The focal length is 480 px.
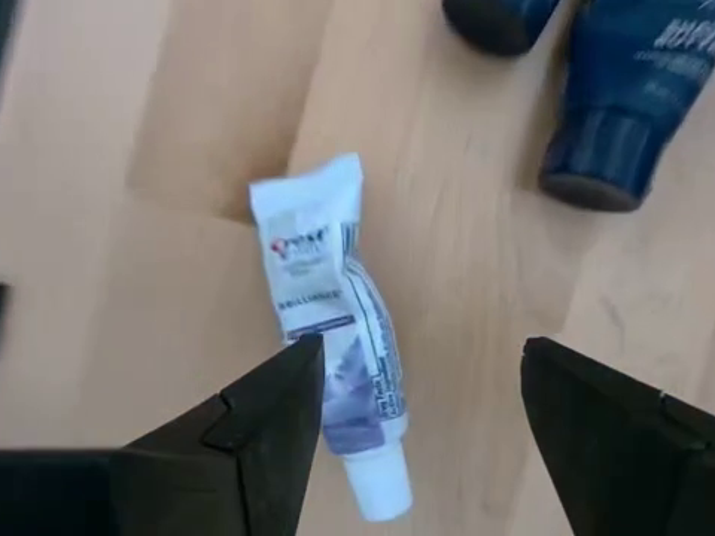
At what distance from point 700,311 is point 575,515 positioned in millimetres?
97

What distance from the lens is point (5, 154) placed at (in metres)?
0.144

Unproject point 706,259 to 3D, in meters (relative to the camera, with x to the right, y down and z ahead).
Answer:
(0.106, -0.003, 0.143)

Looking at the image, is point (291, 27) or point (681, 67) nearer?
point (681, 67)

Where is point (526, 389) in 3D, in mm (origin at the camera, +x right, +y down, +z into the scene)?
(35, 25, 97)

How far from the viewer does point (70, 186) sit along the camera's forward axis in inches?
5.67

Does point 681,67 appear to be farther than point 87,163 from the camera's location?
No

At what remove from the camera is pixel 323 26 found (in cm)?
14.4

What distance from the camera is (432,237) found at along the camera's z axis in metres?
0.144

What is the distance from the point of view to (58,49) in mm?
144

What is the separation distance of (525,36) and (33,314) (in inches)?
6.30

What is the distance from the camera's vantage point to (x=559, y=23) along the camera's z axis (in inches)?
5.66

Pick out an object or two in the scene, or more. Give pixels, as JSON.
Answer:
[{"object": "tube", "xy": [334, 386]}]

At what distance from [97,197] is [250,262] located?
4.9 centimetres

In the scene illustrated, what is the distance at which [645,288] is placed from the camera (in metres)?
0.143

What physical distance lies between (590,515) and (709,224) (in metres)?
0.111

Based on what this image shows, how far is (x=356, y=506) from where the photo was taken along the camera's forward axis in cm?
14.4

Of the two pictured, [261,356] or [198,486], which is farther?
[261,356]
